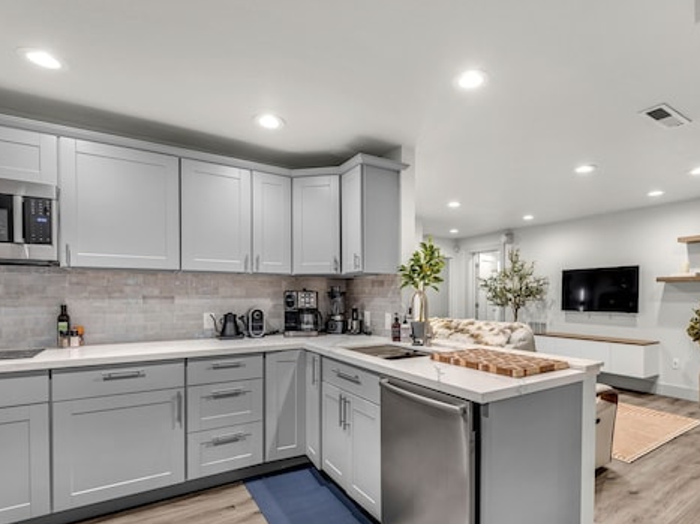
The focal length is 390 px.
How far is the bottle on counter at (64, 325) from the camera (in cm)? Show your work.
Opposite edges: (63, 303), (63, 347)
Real size ≈ 29.0 cm
Size in the image = 347 - 303 = 44 px
Distance = focal length · real size / size in the image = 390 · 29.0 / 44 = 257.0 cm
